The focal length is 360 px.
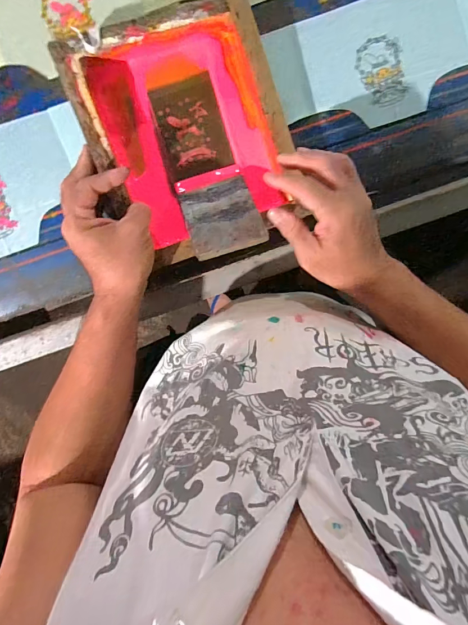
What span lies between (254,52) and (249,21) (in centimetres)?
3.3

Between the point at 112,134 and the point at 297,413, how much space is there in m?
0.374

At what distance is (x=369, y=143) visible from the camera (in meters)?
0.457

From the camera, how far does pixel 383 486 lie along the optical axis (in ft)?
0.758

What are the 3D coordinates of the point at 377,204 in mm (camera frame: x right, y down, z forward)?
(201, -153, 488)

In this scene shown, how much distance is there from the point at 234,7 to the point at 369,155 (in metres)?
0.241

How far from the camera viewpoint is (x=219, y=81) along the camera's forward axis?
1.374 ft

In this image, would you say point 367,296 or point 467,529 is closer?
point 467,529

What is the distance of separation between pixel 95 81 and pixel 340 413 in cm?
44.1

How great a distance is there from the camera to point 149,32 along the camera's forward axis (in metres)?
0.364

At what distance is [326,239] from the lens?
0.344m

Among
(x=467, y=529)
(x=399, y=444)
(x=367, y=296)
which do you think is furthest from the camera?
(x=367, y=296)

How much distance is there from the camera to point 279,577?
0.205 m

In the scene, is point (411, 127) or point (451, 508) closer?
point (451, 508)

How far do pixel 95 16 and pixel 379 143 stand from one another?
15.54 inches

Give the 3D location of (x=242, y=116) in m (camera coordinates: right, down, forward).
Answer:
(0.011, -0.249, 0.432)

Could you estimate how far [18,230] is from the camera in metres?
0.452

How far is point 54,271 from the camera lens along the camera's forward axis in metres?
0.476

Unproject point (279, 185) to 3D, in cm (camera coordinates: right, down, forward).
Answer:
(4.7, -13.1, 35.7)

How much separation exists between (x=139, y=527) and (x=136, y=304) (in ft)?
0.708

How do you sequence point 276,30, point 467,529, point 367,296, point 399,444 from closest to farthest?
point 467,529
point 399,444
point 367,296
point 276,30

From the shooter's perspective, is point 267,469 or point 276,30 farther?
point 276,30

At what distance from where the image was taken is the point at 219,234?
398 millimetres
